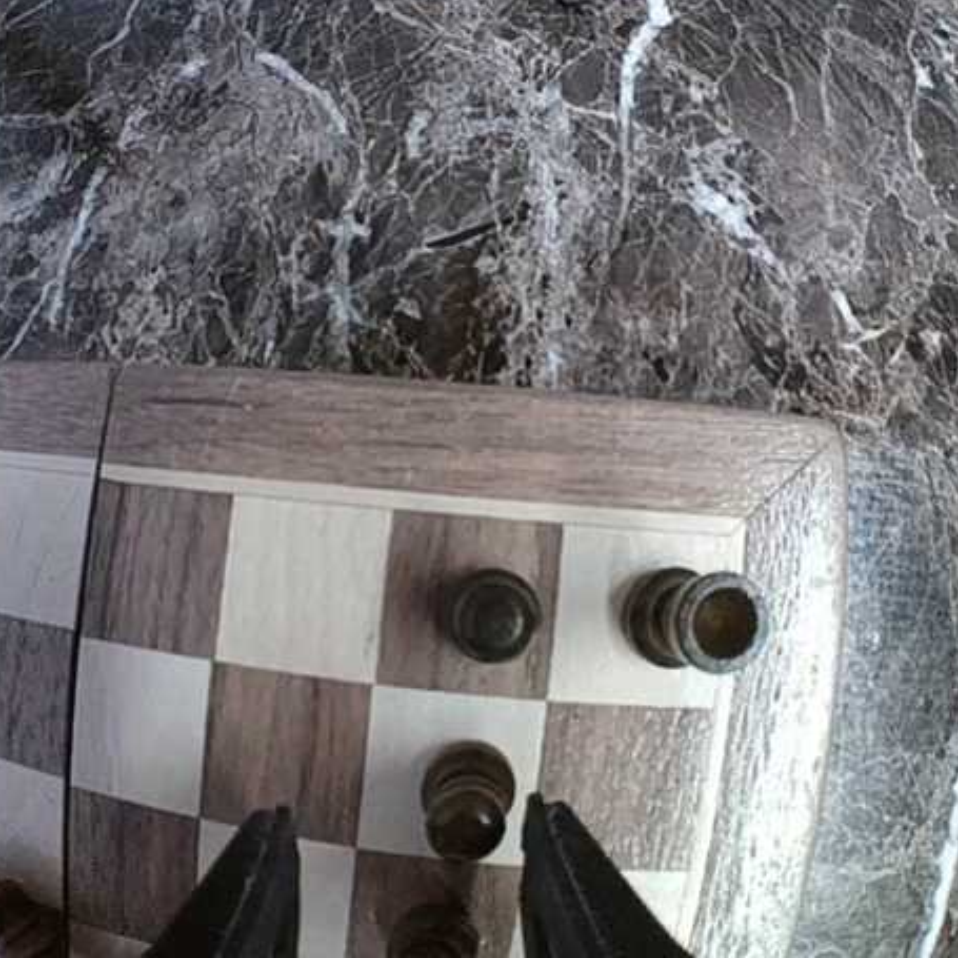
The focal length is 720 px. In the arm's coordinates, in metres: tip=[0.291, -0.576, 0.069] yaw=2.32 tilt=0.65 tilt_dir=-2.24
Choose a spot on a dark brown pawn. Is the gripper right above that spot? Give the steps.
Dark brown pawn: at (432, 931)
Where the gripper would land: (412, 833)
Offset right in the picture ≈ 0.002 m
Offset up in the picture ≈ -0.023 m
Picture right, in the arm's axes = (cos(yaw), sin(yaw)) = (cos(2.32), sin(2.32)) = (-0.681, 0.732)
Picture up, in the arm's axes = (-sin(yaw), cos(yaw)) = (-0.732, -0.681)
Move = offset right × picture right + offset up × picture up = 0.002 × (-0.681, 0.732) + (-0.023) × (-0.732, -0.681) = (0.015, 0.017) m
Target = tip + move = (0.291, -0.576) + (0.015, 0.017) = (0.306, -0.559) m
Length of the move = √(0.015² + 0.017²) = 0.023 m
Lined up (within 0.02 m)? 0.023 ≥ 0.02, so no
